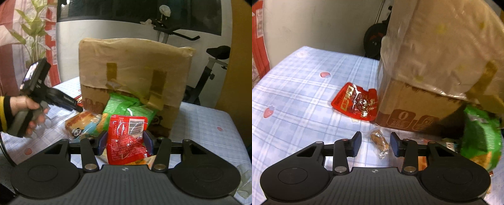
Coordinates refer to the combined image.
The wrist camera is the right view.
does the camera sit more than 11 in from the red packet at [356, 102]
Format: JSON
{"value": false}

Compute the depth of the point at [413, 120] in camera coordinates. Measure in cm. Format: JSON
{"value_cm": 18}

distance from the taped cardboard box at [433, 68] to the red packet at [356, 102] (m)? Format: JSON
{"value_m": 0.14}

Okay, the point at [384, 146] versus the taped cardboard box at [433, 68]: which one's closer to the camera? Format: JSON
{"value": "taped cardboard box at [433, 68]"}

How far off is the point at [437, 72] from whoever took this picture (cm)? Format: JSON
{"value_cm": 11}

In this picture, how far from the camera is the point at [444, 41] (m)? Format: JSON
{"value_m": 0.09}

